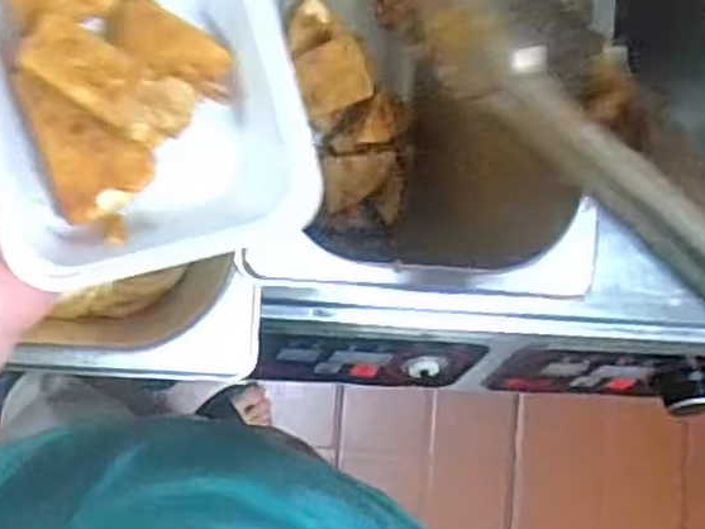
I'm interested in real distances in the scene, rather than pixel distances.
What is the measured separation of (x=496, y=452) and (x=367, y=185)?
106.1cm

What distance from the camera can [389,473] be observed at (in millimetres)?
1481

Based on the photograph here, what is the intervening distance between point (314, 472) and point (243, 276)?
5.09 inches

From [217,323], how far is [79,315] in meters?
0.08

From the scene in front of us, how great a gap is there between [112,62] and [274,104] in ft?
0.20

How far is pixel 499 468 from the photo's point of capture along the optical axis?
1.52 m

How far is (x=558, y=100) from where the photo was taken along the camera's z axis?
32.7cm

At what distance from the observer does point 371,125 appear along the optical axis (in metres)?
0.53

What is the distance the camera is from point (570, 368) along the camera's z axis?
2.065ft

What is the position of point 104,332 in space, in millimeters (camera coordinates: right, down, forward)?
(-126, 35, 427)

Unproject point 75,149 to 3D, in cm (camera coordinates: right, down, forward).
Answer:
(-9.8, -4.1, 29.5)

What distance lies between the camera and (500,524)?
153.2 centimetres

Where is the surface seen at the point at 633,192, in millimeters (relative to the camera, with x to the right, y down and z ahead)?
(88, -24, 318)

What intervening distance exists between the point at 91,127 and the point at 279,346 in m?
0.30

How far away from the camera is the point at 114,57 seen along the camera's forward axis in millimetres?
294

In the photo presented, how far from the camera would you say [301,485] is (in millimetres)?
429

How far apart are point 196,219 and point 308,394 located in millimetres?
1140

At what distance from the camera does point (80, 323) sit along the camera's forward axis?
0.41 meters
